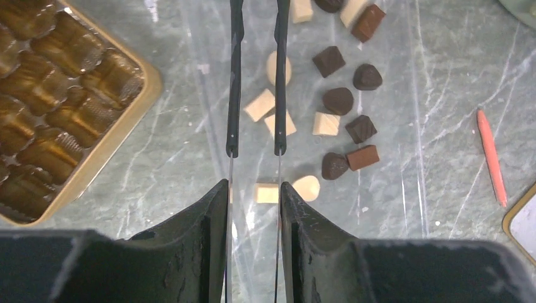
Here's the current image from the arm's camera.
[request] In a left-to-right mirrored copy of this picture, which half holds the part of the golden compartmented tray at (81, 88): left or right?
[reply] right
[request] If x were measured leftward from the right edge, which of the golden compartmented tray at (81, 88) and the image centre would have the higher x, the object or the centre?
[reply] the object
